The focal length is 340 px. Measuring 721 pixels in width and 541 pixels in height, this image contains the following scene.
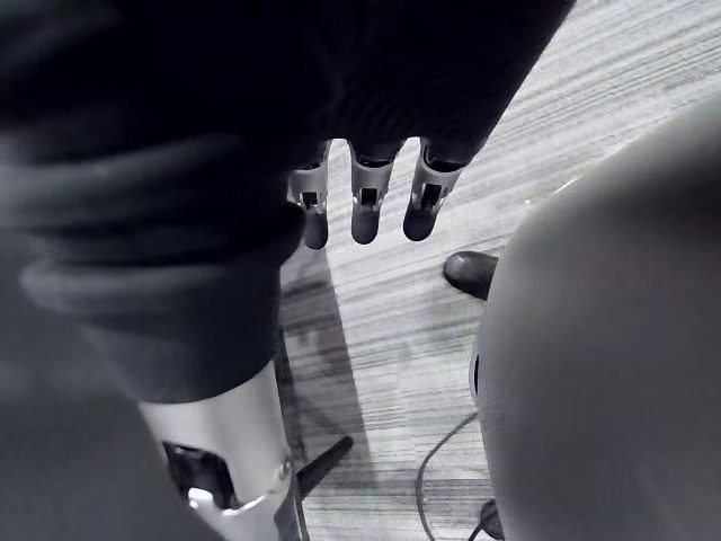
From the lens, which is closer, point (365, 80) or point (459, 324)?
point (365, 80)

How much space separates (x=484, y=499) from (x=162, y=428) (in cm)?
63.6

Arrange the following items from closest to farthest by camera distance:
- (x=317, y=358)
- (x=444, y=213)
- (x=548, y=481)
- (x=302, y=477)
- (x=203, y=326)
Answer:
(x=203, y=326) → (x=548, y=481) → (x=302, y=477) → (x=444, y=213) → (x=317, y=358)

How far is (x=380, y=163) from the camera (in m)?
0.129

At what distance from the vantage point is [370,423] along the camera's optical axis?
63.3 centimetres

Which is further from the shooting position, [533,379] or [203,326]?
[533,379]

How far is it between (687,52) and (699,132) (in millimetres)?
518

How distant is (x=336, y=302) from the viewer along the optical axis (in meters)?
0.654

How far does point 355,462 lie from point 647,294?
647mm

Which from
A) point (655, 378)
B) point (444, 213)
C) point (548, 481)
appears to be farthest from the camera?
point (444, 213)

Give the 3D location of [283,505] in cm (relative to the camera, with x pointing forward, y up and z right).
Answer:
(8.5, -5.5, -1.7)

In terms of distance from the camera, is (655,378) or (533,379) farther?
(533,379)

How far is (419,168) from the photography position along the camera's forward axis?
0.412 ft

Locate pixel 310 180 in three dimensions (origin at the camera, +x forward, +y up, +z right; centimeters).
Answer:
(14.1, 4.3, -1.7)

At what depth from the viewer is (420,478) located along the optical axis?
59.7 centimetres

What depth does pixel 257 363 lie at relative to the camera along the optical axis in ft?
0.232

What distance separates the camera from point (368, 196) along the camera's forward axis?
6.11 inches

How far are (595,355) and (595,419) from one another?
0.061 ft

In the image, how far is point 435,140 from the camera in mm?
89

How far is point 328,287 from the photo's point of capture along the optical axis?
65.9 centimetres

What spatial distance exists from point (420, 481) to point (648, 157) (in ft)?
2.008

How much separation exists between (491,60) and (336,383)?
641mm

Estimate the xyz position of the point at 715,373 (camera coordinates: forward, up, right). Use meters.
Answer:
(0.077, -0.020, 0.085)
